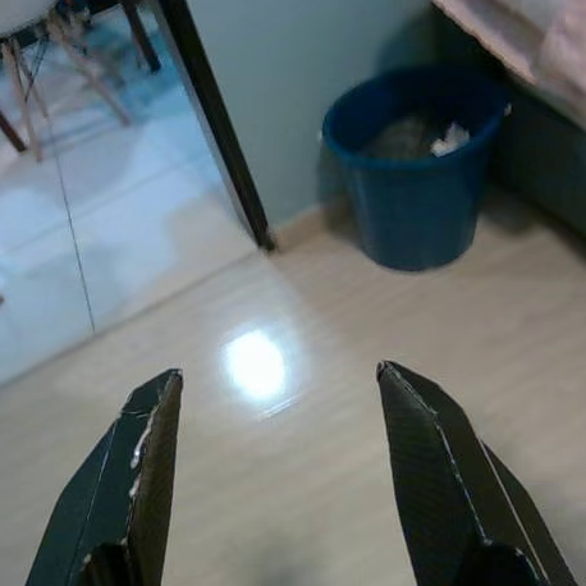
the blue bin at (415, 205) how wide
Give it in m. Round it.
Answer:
0.27 m.
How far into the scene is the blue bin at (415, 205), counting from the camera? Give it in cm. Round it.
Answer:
87 cm.
